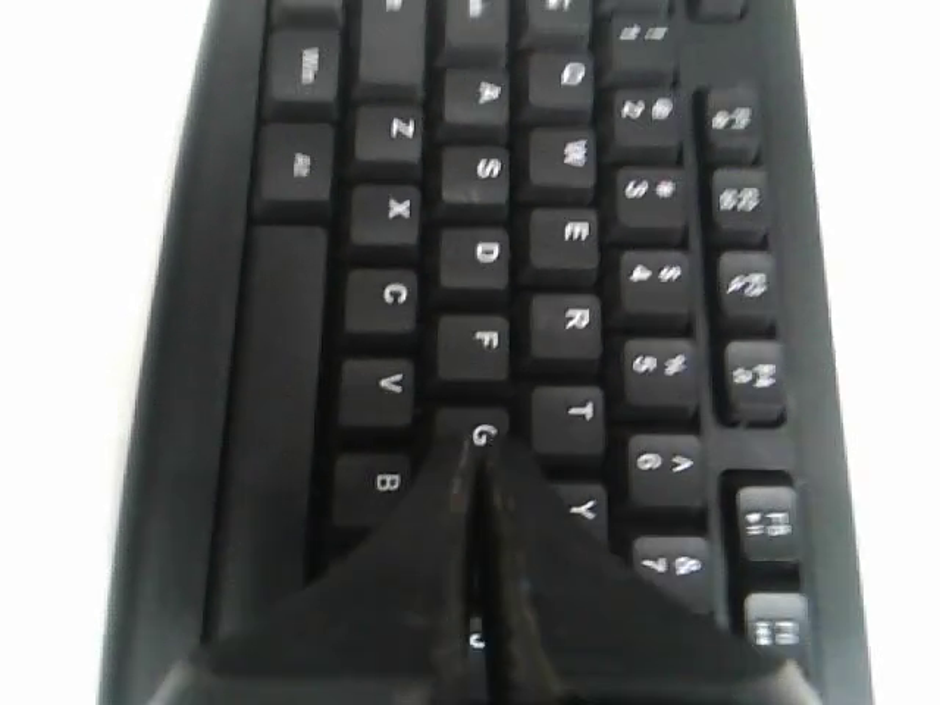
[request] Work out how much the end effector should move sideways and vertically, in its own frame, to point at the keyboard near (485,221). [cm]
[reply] right by 0.2 cm, up by 4.0 cm
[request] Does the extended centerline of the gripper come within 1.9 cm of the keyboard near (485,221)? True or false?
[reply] false
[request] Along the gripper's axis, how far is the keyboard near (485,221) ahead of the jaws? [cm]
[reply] 5.2 cm
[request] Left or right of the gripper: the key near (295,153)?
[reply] left
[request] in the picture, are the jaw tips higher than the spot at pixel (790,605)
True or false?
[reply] true
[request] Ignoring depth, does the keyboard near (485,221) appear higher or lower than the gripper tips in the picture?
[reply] higher
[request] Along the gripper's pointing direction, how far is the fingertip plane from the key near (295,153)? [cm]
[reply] 5.9 cm
